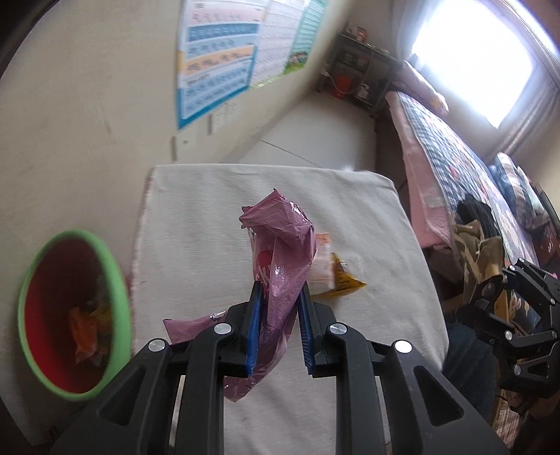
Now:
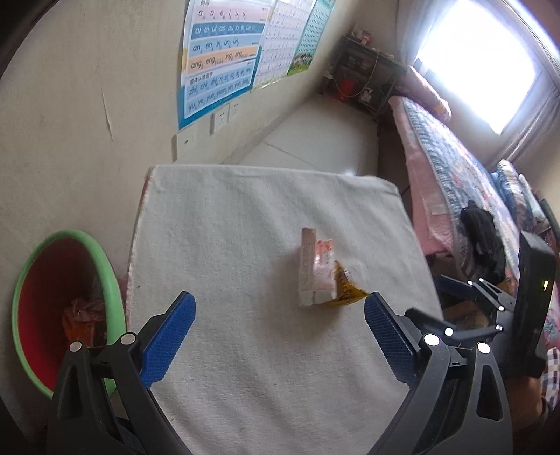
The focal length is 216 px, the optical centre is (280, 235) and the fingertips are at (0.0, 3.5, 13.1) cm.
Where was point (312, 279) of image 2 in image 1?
[309, 270]
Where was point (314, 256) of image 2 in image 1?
[311, 249]
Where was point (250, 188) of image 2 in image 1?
[249, 185]
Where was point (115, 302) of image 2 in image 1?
[121, 299]
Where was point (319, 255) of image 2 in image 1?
[316, 248]
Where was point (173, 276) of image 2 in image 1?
[175, 271]
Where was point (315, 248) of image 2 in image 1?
[312, 241]
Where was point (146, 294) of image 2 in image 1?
[150, 289]
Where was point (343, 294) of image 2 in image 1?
[340, 284]
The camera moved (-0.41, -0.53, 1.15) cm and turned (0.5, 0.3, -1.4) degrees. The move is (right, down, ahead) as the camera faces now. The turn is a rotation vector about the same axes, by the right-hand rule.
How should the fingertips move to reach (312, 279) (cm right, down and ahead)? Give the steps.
Match in image 1: (309, 270)
Lens distortion: small
Corrected for the turn = (309, 270) rotated by (-0.5, -0.3, 1.4) degrees = (307, 273)
Disparity in y = 273 - 279 = -6 px, too small to triangulate
Depth by eye ≈ 26.3 cm
Right of the camera ≈ 4.0 cm
Down from the camera ≈ 5.5 cm
From the fingertips = (right, down, depth) - fingertips = (4.0, 5.5, 26.3) - (0.0, 3.5, 13.1) = (4.0, 2.0, 13.2) cm
Between the fingers? no
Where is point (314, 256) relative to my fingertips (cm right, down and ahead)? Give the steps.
Match in image 1: (311, 249)
Lens distortion: small
Corrected for the turn = (311, 249) rotated by (-0.5, -0.3, 1.4) degrees = (309, 252)
Disparity in x = 309 - 314 = -5 px, too small to triangulate
Depth by eye ≈ 27.7 cm
Right of the camera = (x - centre x) · depth / focal length = (314 - 280) · 27.7 / 216 = 4.4 cm
Down from the camera = (y - centre y) · depth / focal length = (256 - 235) · 27.7 / 216 = 2.7 cm
From the fingertips = (right, down, depth) - fingertips = (4.4, 2.7, 27.7) - (0.0, 3.5, 13.1) = (4.4, -0.8, 14.6) cm
Between the fingers? no
